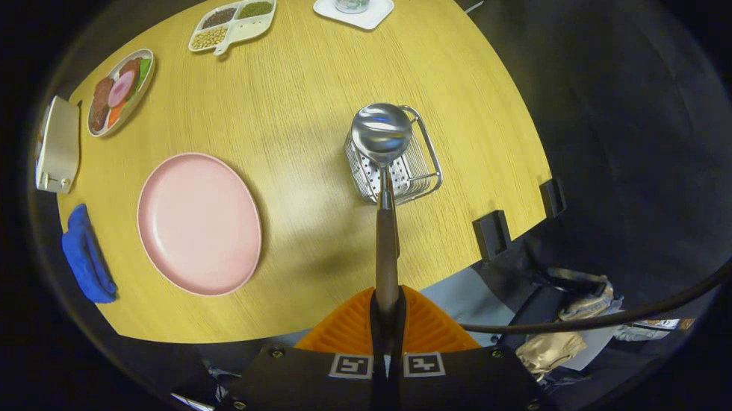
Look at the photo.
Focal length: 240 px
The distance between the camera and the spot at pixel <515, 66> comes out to 56 cm.
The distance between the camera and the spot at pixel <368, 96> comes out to 33 cm.
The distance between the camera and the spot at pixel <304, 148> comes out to 31 cm.
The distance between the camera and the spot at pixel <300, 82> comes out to 31 cm.
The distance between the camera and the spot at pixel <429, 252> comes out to 34 cm.
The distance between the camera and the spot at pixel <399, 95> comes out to 34 cm.
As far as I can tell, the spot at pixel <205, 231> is 28 cm from the camera.
